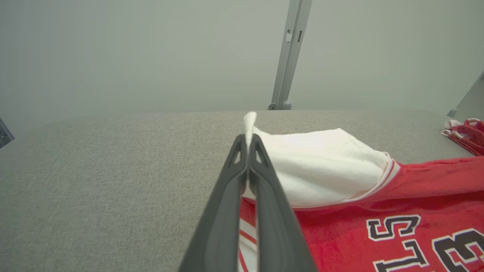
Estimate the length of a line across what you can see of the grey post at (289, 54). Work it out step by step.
Physical size ≈ 6.0 cm
Opposite edges: (280, 52), (298, 56)
Size in pixels = √((298 - 280)² + (56 - 52)²) = 18 px
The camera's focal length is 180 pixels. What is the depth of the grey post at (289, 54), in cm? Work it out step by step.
Distance from the camera = focal length × physical size / size in pixels = 180 × 6.0 / 18 = 60.0 cm
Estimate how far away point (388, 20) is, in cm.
56.4
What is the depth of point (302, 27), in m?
0.540
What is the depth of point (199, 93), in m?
0.619
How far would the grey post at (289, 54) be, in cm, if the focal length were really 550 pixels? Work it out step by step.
Distance from the camera = focal length × physical size / size in pixels = 550 × 6.0 / 18 = 183.3 cm
